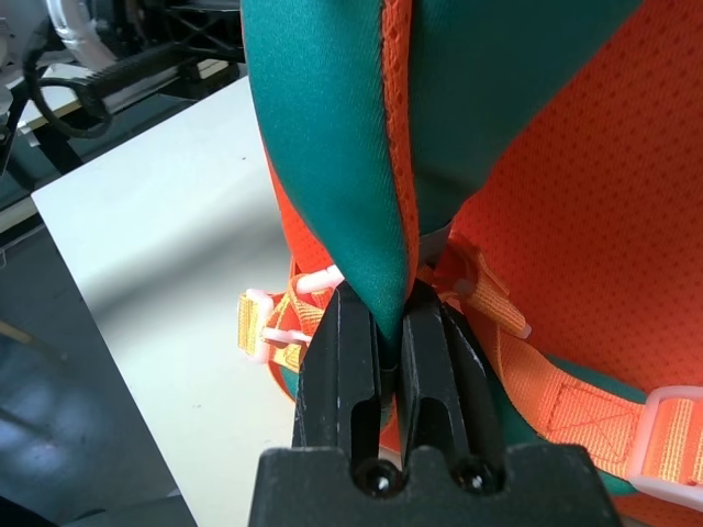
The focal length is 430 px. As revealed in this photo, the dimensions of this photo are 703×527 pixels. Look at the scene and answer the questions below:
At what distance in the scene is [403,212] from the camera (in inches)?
3.38

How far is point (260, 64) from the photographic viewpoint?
83 millimetres

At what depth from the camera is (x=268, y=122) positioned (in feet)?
0.288

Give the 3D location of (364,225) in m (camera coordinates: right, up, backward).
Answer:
(0.004, 0.008, -0.089)

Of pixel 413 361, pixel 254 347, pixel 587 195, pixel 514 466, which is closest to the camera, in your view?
pixel 514 466

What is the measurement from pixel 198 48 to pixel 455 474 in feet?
0.701

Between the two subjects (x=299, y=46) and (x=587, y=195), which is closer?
(x=299, y=46)

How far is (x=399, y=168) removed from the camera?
8.1 centimetres

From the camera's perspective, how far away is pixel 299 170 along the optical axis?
89mm

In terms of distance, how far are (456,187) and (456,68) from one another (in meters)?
0.028

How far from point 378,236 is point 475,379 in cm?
3.4

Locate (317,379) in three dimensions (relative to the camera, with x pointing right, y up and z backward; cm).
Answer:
(-0.5, -2.3, -8.4)

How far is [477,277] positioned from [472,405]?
0.158 ft

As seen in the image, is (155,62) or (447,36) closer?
(447,36)

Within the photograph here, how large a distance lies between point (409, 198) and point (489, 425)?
0.044 metres

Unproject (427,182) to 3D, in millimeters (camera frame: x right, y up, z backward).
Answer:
(18, 17, -93)

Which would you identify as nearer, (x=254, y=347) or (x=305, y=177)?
(x=305, y=177)

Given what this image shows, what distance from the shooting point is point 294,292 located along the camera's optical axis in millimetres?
144

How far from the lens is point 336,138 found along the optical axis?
80 millimetres

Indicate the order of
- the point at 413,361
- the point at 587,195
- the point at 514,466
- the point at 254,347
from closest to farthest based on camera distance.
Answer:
the point at 514,466 < the point at 413,361 < the point at 587,195 < the point at 254,347

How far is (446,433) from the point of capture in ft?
0.242

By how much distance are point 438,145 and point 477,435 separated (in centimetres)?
5.5

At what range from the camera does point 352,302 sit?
10.1 cm
